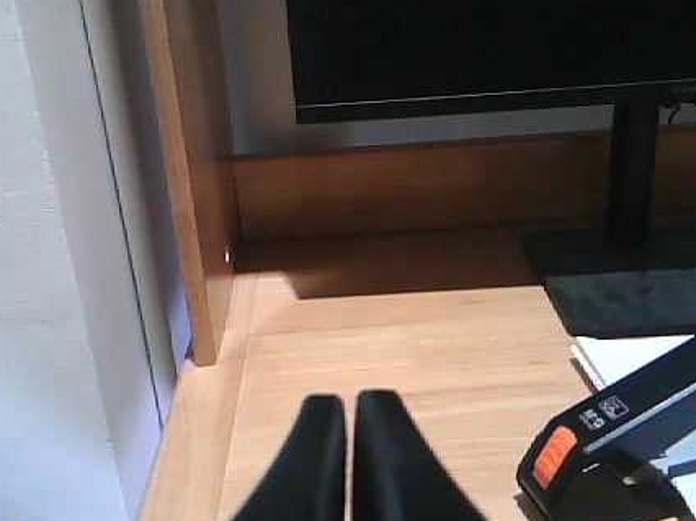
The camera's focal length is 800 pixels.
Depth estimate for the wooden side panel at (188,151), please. 51.9cm.
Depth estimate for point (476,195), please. 75.5cm.
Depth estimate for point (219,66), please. 69.7cm.
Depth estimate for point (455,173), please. 74.7cm.
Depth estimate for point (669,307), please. 59.0cm.
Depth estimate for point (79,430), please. 58.1cm.
